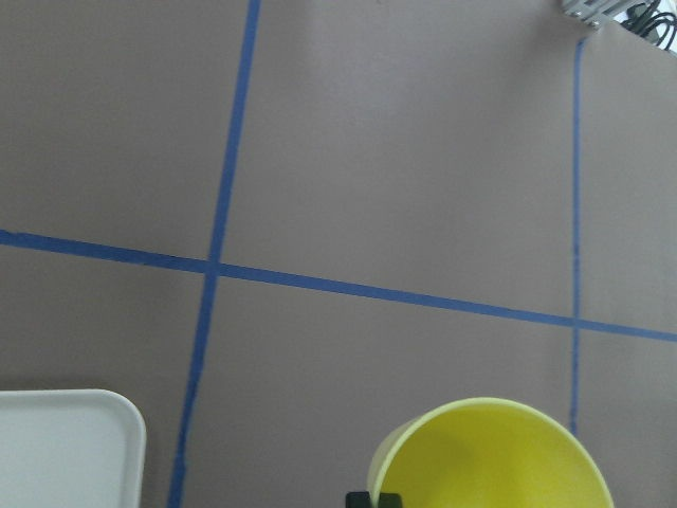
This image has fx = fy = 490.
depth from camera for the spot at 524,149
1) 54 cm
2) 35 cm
1)

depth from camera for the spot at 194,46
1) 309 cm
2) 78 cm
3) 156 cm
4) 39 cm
4)

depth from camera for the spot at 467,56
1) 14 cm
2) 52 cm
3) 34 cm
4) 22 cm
2)

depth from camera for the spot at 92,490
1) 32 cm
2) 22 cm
1)

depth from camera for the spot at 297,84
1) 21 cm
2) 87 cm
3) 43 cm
3)

